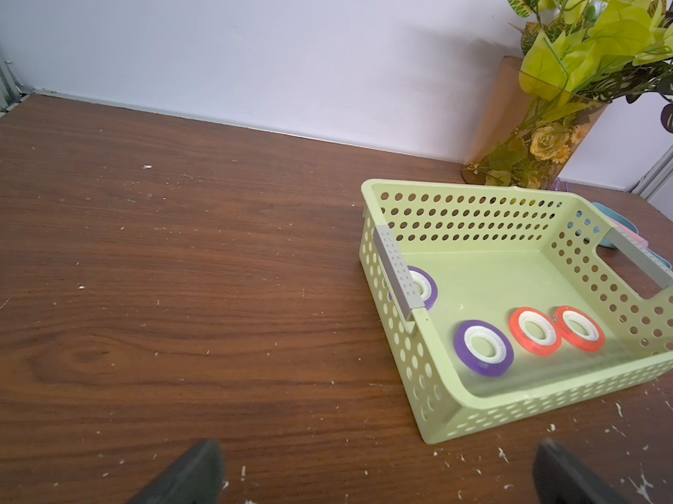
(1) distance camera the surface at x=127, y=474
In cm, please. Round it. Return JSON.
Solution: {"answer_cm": 19}
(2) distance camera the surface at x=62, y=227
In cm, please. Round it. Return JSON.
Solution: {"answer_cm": 32}
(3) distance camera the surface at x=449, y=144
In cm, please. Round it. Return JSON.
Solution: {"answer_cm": 57}
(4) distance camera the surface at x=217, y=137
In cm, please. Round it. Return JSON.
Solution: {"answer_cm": 48}
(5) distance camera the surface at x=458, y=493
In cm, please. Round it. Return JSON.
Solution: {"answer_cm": 19}
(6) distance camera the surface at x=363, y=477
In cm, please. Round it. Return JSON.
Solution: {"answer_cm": 19}
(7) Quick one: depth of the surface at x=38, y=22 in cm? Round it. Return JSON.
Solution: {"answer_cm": 46}
